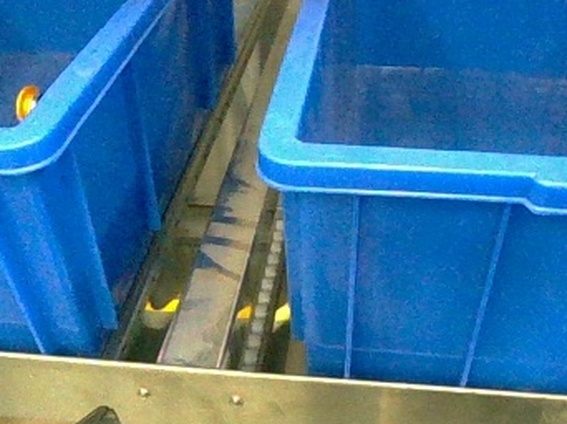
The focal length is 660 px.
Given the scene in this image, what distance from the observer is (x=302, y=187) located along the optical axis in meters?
0.286

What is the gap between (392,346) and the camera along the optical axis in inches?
13.91

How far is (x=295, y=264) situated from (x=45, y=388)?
0.162m

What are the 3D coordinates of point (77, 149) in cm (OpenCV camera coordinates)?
(-10.5, -3.1, 35.1)

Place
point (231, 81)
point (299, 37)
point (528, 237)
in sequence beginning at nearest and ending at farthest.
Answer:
point (528, 237)
point (299, 37)
point (231, 81)

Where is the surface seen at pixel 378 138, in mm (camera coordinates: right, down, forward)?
(92, -69, 639)

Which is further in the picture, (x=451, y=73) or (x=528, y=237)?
(x=451, y=73)

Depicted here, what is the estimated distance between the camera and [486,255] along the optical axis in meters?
0.299

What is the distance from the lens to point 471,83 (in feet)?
2.398

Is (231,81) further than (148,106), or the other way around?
(231,81)

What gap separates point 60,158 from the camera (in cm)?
33.5

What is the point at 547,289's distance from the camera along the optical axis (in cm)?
30.4

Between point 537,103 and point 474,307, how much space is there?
430 millimetres

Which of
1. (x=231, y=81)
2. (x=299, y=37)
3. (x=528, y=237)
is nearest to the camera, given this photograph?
(x=528, y=237)

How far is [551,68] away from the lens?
727 mm

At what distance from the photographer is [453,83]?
2.401 feet

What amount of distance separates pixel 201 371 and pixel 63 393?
87mm

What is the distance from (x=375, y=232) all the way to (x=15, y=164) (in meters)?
0.162

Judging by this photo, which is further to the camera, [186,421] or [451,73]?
[451,73]

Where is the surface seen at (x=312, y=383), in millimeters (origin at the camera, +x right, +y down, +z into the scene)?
(15, 89, 336)

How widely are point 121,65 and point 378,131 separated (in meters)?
0.321

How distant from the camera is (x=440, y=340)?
0.342 meters

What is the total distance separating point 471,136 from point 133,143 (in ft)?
1.115
